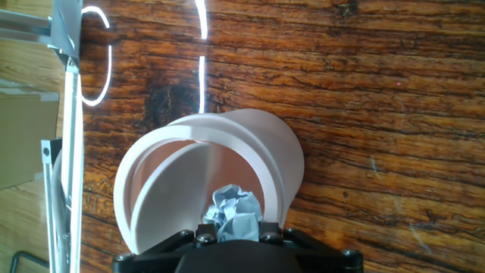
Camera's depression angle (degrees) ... 69 deg
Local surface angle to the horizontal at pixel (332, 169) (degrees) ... 0 deg
